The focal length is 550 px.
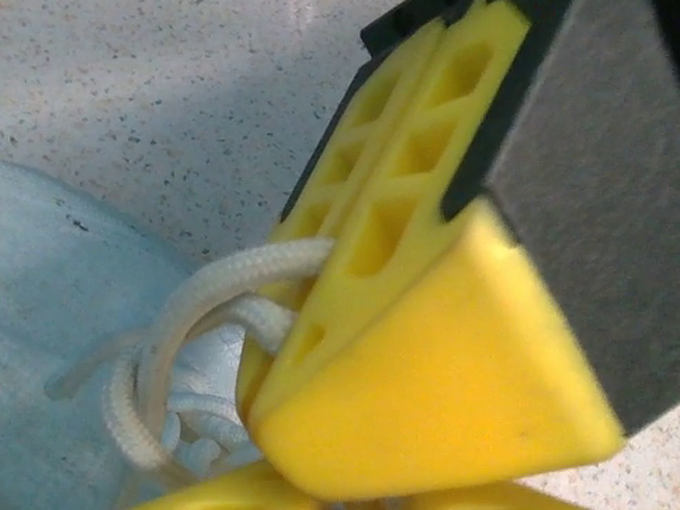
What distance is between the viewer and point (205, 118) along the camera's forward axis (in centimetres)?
26.1

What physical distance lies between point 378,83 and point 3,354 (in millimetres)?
107

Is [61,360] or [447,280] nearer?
[447,280]

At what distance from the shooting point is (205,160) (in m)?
0.246

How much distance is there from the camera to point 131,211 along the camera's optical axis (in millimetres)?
215

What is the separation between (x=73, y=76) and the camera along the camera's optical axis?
9.62 inches

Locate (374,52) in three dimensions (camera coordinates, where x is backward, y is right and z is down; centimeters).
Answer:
(-12.4, 0.8, -4.5)

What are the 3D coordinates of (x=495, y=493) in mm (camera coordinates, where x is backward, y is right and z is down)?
(-71, 21, 32)

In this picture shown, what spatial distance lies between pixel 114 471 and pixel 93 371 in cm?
2.3

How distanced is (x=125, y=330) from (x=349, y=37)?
26.3 centimetres

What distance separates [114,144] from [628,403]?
22.2 cm

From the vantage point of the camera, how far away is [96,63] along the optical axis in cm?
25.4

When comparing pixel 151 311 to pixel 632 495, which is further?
pixel 632 495

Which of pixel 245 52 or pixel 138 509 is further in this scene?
pixel 245 52

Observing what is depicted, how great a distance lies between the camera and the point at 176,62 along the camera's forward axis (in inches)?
10.85

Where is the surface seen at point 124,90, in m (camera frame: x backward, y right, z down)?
(-0.251, -0.097, -0.074)

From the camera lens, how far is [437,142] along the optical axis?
0.217ft

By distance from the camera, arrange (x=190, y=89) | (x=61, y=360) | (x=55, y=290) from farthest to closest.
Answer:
(x=190, y=89)
(x=55, y=290)
(x=61, y=360)

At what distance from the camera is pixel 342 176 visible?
8.5cm

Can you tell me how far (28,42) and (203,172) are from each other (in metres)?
0.096

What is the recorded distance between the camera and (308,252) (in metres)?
0.069

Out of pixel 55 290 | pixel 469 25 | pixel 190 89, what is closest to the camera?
pixel 469 25
